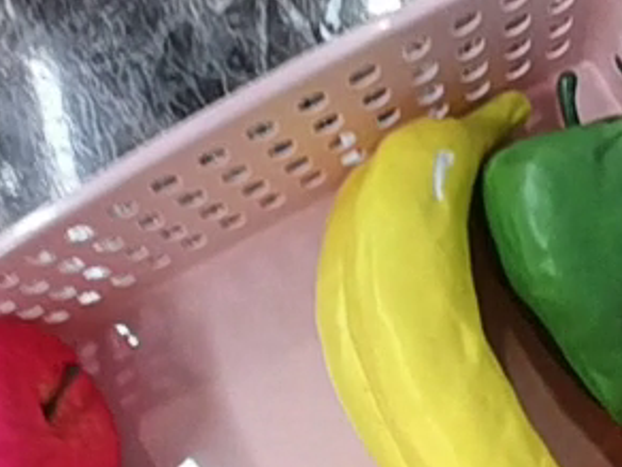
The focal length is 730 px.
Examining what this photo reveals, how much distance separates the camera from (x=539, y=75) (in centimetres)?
22.3

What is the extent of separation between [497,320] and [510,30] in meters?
0.092

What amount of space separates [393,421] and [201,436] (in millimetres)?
93

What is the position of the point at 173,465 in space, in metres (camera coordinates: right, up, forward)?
(-0.050, -0.083, 0.250)

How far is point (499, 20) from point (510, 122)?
4.0 cm

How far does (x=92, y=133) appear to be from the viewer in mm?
283

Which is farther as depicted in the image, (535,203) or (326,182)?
(326,182)

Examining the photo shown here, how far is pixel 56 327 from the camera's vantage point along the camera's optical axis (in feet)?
0.798

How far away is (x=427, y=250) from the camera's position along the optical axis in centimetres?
17.8

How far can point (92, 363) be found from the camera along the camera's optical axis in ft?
0.862

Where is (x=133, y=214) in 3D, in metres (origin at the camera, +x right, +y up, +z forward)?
(-0.049, 0.005, 0.199)

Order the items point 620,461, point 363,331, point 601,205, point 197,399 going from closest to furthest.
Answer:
1. point 601,205
2. point 363,331
3. point 620,461
4. point 197,399

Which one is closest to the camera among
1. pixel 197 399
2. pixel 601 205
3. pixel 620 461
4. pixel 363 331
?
pixel 601 205

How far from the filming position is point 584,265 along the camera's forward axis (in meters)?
0.164

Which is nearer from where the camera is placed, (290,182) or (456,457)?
(456,457)

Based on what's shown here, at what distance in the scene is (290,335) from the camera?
246 millimetres

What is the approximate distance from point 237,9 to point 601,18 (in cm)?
14.0

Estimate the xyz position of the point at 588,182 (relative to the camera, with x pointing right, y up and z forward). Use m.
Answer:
(0.065, 0.012, 0.163)

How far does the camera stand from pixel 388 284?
0.177 m

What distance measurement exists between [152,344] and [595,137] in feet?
0.552

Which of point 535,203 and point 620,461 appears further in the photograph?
point 620,461

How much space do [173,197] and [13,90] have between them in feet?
0.473

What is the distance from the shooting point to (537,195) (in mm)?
166
